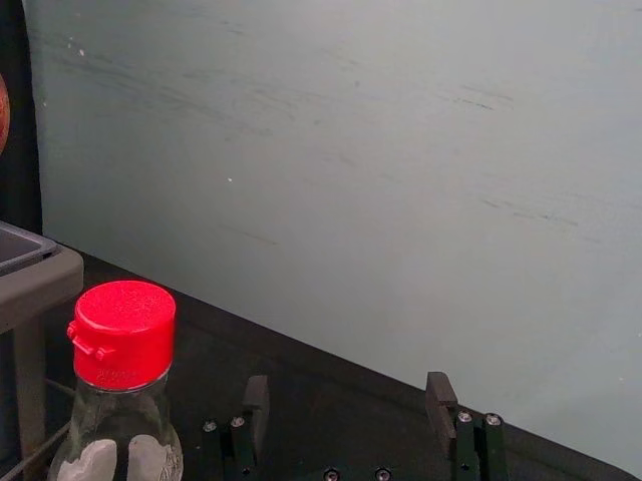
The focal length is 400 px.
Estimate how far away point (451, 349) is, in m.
0.675
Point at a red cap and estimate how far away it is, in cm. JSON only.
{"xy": [121, 330], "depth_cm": 11.1}
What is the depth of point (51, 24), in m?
0.685
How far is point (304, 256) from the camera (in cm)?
69.4
